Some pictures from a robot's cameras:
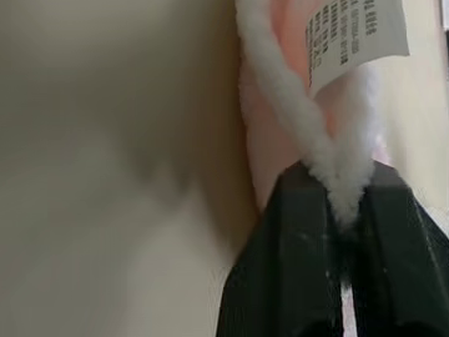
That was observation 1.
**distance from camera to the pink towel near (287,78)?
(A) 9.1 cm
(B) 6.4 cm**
A

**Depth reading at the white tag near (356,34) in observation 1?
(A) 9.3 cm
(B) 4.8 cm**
A

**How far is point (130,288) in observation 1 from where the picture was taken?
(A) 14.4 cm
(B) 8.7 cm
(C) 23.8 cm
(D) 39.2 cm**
B

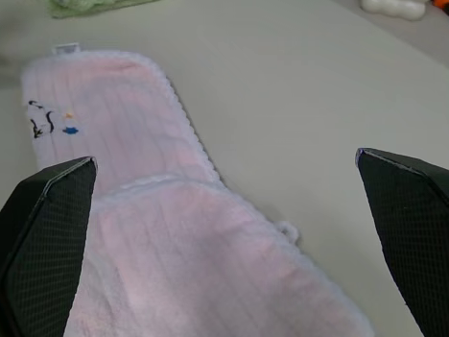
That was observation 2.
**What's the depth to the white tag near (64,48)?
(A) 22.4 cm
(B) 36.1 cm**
B

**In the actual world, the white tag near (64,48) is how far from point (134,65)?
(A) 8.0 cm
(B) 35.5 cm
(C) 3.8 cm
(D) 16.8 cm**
A

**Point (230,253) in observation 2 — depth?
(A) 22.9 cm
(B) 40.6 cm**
A

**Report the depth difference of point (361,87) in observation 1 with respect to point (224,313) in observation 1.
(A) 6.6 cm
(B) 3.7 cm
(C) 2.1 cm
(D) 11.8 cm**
C

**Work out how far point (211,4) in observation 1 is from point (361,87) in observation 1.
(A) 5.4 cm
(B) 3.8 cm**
B

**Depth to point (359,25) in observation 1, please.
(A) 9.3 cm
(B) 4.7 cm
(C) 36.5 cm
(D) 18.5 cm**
A

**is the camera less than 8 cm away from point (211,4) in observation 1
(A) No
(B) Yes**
A

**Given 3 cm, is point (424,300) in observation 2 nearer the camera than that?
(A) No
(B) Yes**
A

